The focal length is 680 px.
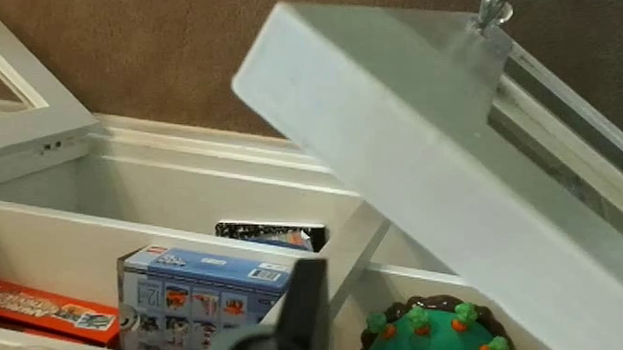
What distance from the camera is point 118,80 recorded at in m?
1.27

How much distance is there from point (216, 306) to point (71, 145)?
0.51 metres

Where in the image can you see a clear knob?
[494, 9]

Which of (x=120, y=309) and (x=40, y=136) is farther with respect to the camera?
(x=40, y=136)

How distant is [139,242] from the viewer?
86.0 centimetres

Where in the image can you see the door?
(430,188)

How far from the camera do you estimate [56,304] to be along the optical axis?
2.906ft

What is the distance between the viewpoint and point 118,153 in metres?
1.20

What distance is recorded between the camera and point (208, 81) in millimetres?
1228

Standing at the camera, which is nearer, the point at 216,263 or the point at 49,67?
the point at 216,263

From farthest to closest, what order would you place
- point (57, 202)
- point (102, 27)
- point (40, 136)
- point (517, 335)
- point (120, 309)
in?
point (102, 27)
point (57, 202)
point (40, 136)
point (120, 309)
point (517, 335)

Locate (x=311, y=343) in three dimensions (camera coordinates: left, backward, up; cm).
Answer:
(0.0, -12.7, -3.2)

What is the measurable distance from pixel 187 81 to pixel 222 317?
574 millimetres

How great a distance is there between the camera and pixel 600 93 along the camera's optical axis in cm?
105.5

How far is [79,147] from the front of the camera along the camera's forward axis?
117.6 cm

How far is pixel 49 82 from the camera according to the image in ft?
3.86

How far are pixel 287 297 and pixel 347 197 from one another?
967 millimetres

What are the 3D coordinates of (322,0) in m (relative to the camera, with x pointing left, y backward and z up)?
(-0.020, -1.145, 0.288)

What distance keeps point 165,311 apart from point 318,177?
401 mm
